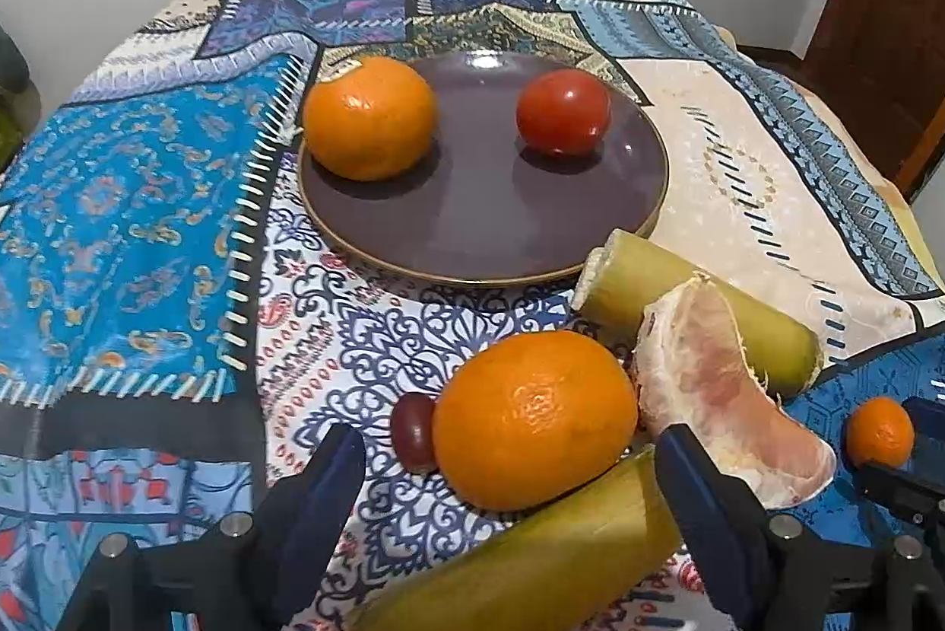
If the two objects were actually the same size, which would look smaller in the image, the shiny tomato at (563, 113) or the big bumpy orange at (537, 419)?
the shiny tomato

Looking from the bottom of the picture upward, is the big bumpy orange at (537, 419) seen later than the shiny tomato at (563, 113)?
no

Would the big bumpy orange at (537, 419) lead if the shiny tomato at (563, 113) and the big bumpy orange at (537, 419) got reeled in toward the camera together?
yes

